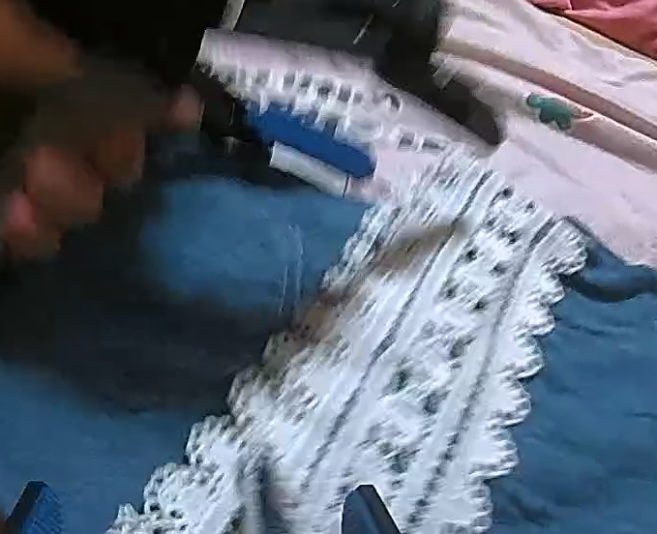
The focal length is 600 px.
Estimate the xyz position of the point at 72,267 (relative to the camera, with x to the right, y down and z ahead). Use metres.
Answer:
(-0.086, -0.001, 0.188)

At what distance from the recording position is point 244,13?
0.13 meters

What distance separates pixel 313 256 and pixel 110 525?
120mm

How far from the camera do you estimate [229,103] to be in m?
0.22

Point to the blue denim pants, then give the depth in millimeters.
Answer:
(642, 410), 186 millimeters

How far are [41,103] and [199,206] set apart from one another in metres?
0.10

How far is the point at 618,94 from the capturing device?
45.2cm

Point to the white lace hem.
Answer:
(410, 371)

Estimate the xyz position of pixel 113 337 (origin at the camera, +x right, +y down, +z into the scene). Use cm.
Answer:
(-6.6, 2.1, 17.4)

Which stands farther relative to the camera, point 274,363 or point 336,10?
point 274,363

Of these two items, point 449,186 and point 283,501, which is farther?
point 449,186

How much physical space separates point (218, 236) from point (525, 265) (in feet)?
0.38

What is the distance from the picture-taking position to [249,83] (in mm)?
349

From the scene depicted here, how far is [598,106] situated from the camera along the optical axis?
0.41m

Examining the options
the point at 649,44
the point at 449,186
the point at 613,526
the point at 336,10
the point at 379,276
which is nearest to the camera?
the point at 336,10

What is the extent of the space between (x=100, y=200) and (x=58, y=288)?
0.05 m

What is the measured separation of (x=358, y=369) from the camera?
17.0 centimetres

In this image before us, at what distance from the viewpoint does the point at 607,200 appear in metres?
0.32

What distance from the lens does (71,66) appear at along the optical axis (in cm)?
12.0
